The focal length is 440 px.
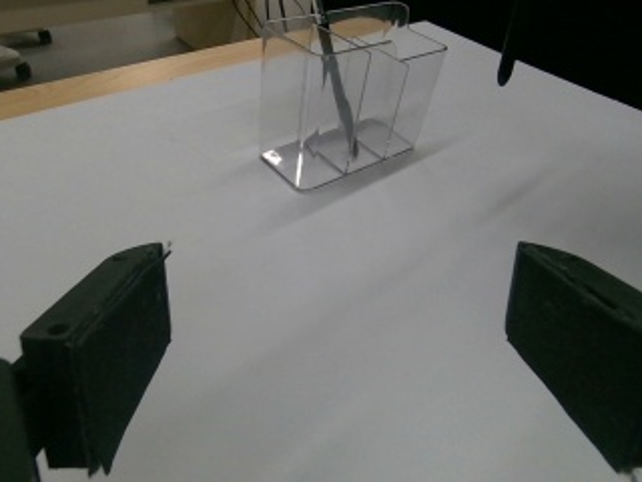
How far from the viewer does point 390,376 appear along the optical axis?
21.9 cm

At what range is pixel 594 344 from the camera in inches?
3.04

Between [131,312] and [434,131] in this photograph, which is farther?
[434,131]

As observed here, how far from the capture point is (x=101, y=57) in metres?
1.720

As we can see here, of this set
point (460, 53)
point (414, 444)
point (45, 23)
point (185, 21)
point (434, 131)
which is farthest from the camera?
point (185, 21)

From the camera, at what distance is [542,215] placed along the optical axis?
1.085ft

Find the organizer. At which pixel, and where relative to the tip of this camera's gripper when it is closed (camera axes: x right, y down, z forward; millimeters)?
[370,99], offset (29, -101, 180)

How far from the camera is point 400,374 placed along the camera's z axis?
0.220 m

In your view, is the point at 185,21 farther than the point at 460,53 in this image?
Yes

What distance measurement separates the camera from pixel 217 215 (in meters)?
0.286

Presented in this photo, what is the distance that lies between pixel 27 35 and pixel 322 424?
2.235 metres

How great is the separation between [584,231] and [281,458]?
268mm

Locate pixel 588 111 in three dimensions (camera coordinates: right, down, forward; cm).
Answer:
(28.2, -13.7, 47.5)

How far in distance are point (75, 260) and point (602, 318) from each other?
254mm

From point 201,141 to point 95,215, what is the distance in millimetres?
111

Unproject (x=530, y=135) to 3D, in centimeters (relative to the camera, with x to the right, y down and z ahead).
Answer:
(19.6, -9.9, 42.0)

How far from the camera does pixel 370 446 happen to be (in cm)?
19.3

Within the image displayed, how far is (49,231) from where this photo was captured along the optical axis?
0.843 ft
